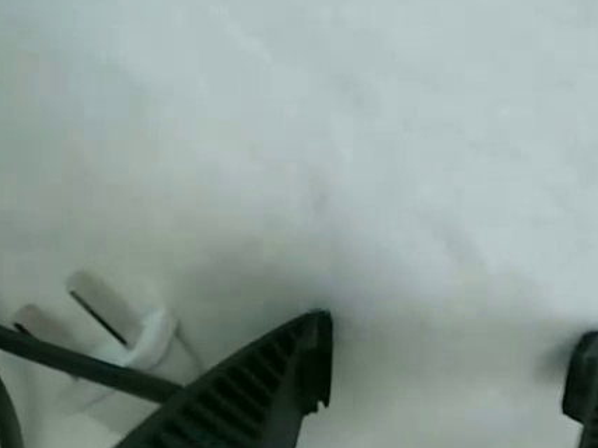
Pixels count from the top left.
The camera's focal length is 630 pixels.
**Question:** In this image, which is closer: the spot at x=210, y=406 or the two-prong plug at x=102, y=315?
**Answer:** the spot at x=210, y=406

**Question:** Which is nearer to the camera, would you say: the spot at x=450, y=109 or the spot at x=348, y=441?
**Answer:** the spot at x=450, y=109

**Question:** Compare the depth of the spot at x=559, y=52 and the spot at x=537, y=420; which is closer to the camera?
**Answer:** the spot at x=559, y=52

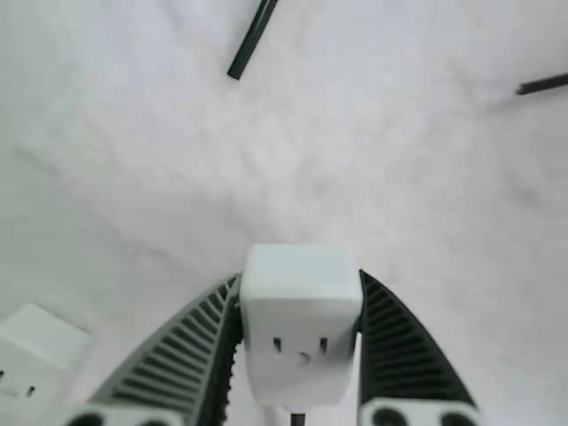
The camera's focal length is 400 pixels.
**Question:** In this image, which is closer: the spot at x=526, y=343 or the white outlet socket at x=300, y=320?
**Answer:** the white outlet socket at x=300, y=320

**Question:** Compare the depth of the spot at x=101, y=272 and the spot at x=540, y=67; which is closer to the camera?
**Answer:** the spot at x=540, y=67

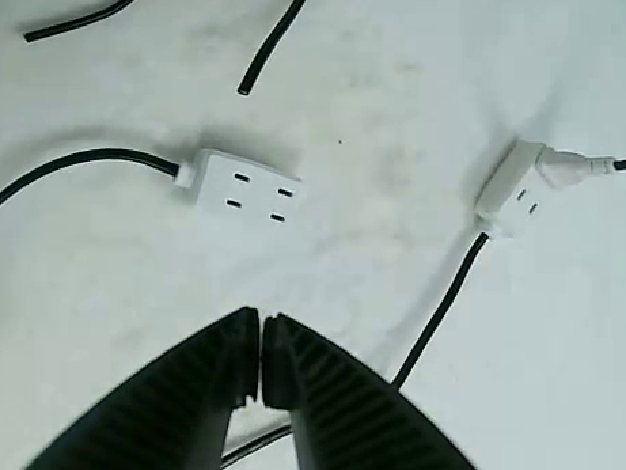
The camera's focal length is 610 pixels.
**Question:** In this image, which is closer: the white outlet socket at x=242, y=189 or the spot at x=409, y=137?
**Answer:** the white outlet socket at x=242, y=189

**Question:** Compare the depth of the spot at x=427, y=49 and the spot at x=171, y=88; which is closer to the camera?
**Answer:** the spot at x=171, y=88

